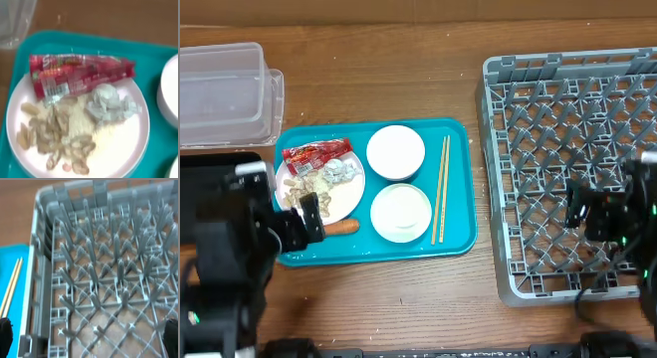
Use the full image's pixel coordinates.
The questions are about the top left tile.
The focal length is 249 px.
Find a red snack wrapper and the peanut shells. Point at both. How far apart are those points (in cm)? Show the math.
Red snack wrapper: at (77, 72), depth ~ 32.4 cm
Peanut shells: at (52, 138), depth ~ 30.6 cm
Gap across the image ~ 8.9 cm
Depth gap = 32.4 - 30.6 = 1.8 cm
Distance = sqrt(gap across the image**2 + depth gap**2) = sqrt(8.9**2 + 1.8**2) = 9.1 cm
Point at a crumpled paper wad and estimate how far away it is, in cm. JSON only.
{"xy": [111, 105], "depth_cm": 31.5}
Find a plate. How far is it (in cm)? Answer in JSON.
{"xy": [125, 148], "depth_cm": 33.3}
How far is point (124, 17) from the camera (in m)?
0.420
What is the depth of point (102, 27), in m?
0.406
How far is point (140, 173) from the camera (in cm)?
32.9
